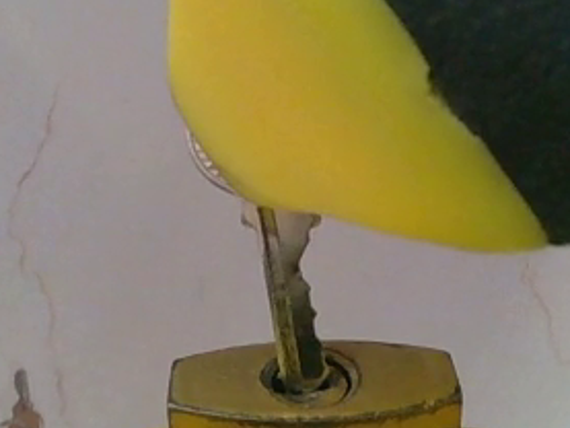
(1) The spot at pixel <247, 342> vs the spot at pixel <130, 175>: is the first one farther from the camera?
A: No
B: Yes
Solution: A: No
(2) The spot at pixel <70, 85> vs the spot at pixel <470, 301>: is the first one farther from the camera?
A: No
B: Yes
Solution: B: Yes
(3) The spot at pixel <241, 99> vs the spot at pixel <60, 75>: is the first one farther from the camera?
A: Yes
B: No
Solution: B: No
